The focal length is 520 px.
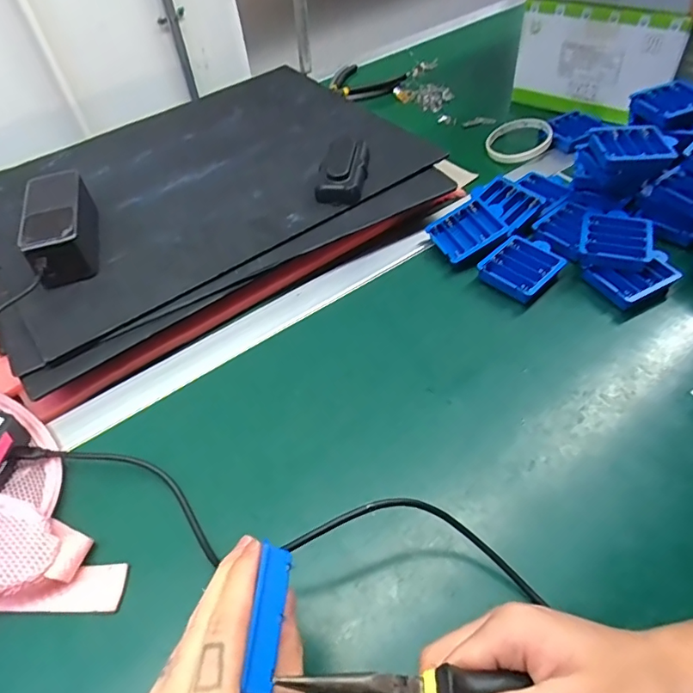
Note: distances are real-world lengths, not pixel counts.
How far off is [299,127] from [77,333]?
37.3 centimetres

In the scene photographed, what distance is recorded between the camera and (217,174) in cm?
61.1

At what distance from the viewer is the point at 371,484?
1.293 ft

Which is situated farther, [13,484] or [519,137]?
[519,137]

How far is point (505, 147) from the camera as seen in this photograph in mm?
744

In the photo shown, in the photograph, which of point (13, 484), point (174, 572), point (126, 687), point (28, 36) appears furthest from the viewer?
point (28, 36)

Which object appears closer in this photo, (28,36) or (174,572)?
(174,572)

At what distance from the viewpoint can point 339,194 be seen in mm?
552

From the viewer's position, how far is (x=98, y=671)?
12.88 inches

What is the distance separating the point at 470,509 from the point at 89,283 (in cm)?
40.7

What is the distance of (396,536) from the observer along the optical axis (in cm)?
37.0

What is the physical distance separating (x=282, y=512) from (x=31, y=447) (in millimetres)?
215

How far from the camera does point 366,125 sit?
0.641 metres

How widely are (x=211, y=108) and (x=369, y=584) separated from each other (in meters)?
0.634

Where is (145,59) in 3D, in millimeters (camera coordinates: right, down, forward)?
(-400, -571, 1033)

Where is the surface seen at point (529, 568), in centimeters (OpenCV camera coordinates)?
(12.5, 15.2, 35.0)

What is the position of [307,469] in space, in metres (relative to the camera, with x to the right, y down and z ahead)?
(-0.031, 0.098, 0.410)

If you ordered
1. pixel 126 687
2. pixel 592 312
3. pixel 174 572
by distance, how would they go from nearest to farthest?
pixel 126 687 → pixel 174 572 → pixel 592 312

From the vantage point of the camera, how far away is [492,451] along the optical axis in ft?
1.341

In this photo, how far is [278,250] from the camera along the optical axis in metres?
0.526

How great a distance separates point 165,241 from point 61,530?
0.957ft

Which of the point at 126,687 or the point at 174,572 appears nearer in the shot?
the point at 126,687

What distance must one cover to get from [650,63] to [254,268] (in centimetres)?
51.2
